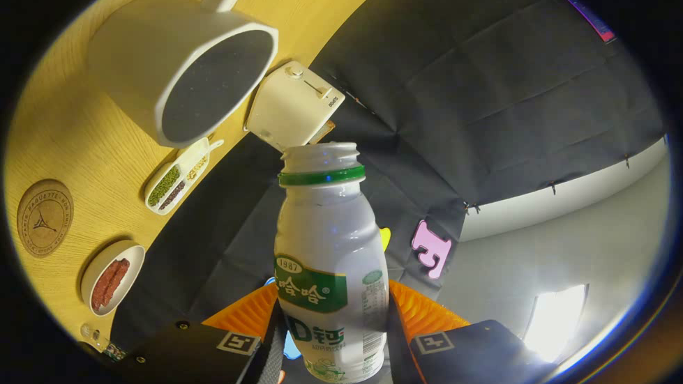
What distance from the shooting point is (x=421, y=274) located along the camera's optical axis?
1.21 meters

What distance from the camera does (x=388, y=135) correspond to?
1.31 metres

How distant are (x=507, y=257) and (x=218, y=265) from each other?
3.13m

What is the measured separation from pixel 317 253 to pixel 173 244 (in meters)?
0.74

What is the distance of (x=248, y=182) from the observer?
0.78m

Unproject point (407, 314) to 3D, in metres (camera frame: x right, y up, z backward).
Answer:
(0.032, -0.068, -0.093)

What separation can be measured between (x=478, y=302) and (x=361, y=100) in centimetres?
264.6

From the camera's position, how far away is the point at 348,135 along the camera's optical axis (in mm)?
1126

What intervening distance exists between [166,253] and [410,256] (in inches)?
45.80

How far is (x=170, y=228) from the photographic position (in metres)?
0.58

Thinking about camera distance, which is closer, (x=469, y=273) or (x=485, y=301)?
(x=485, y=301)

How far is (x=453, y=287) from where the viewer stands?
2.37 metres

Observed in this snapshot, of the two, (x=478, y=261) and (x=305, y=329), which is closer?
(x=305, y=329)

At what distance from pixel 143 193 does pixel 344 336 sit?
13.18 inches

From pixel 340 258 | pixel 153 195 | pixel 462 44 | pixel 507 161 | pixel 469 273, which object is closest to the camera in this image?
pixel 340 258

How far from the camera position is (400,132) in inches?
47.93

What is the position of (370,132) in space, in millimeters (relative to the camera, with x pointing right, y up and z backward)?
(159, 382, -1225)

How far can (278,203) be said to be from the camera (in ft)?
2.71

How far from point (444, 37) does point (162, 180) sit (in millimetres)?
1040

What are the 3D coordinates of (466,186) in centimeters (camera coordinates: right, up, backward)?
(87.2, 4.3, -143.2)

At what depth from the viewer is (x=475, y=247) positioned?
2734 millimetres

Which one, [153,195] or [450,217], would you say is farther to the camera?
[450,217]

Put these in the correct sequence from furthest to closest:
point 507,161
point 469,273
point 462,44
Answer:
point 469,273, point 507,161, point 462,44
